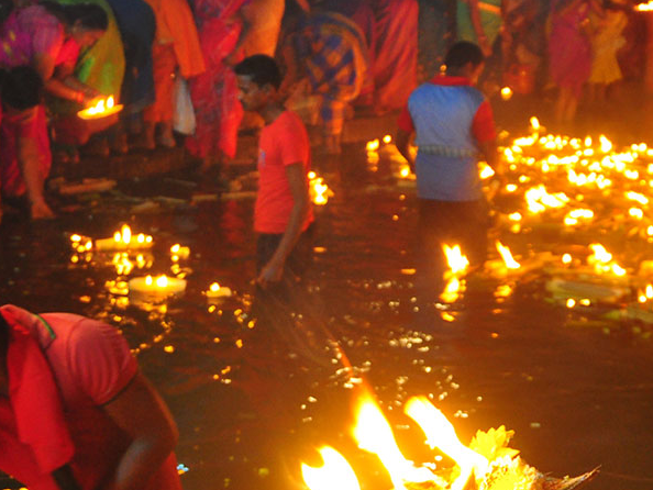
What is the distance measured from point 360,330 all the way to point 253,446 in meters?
1.86

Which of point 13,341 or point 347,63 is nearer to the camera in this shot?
point 13,341

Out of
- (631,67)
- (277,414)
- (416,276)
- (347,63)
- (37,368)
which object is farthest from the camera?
(631,67)

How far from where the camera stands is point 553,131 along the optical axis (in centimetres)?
1522

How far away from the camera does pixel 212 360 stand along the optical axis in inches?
254

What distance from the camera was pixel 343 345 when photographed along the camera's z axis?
22.1 ft

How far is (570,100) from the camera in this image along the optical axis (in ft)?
51.5

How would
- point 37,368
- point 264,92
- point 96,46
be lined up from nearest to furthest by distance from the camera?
point 37,368
point 264,92
point 96,46

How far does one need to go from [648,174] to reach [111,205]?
227 inches

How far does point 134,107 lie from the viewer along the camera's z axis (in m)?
11.3

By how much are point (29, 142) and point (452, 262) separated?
3938 millimetres

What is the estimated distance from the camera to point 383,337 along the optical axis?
688 cm

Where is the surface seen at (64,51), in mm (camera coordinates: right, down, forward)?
(-2426, -1788, 10017)

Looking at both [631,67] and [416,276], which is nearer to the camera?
[416,276]

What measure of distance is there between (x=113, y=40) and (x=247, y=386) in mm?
5404

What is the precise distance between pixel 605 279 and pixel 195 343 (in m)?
3.23

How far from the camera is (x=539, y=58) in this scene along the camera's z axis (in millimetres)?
16275

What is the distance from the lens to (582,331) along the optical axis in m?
7.04

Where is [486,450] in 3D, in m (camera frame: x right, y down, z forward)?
(0.37, 0.47, 2.40)

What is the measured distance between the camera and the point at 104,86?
34.4 ft

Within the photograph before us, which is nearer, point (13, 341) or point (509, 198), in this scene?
point (13, 341)

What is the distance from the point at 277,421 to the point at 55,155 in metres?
5.94

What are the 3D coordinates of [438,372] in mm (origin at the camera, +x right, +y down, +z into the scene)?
(667, 765, 6288)
